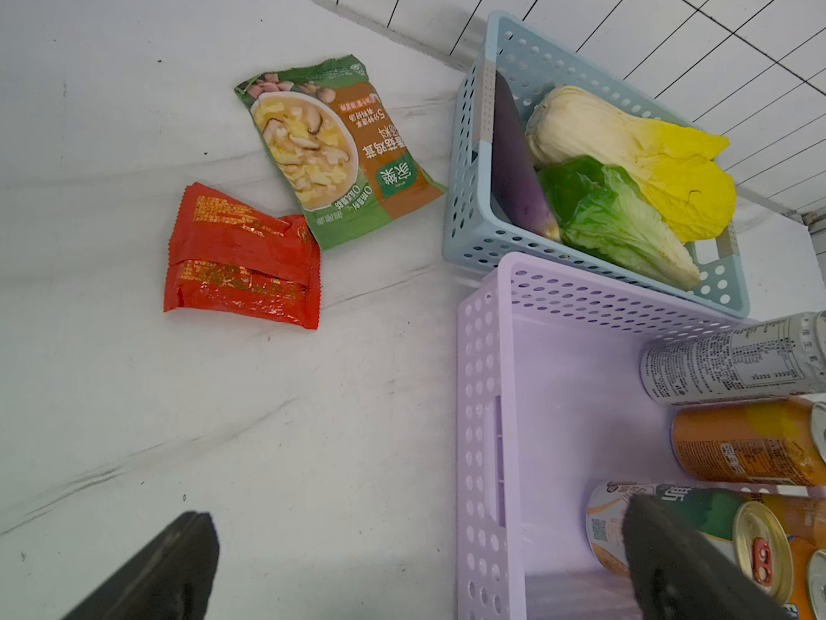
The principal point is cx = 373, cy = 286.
**Find x, y, z, in centimetres, such that the purple aubergine is at the fingertip point plus (x, y, z) along the camera axes x forward, y left, z up.**
(25.0, -10.6, 13.2)

**With x forward, y left, z up as the camera axes, give the position of the red foil packet relative to the gripper's fingertips in centimetres.**
(17.1, 9.5, 7.2)

**Assuming camera axes x forward, y left, z up, what's the position vector of the pale yellow-leafed cabbage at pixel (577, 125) with respect to the gripper fingertips, in centimetres?**
(27.7, -16.9, 19.2)

